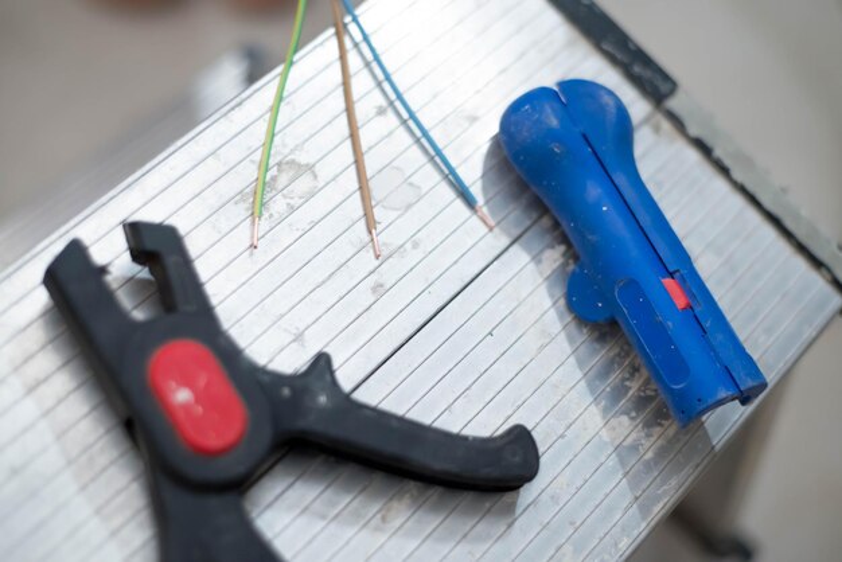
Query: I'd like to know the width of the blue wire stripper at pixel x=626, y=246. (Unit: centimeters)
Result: 3.8cm, roughly.
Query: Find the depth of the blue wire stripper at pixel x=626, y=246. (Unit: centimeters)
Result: Its depth is about 45.6cm.
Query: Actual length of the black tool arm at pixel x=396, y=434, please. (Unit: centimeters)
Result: I make the black tool arm at pixel x=396, y=434 about 9.0cm.
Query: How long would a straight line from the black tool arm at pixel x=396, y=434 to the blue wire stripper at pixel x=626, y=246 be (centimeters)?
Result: I'd say 10.3cm.
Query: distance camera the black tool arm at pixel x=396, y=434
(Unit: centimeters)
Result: Depth: 42.3cm.
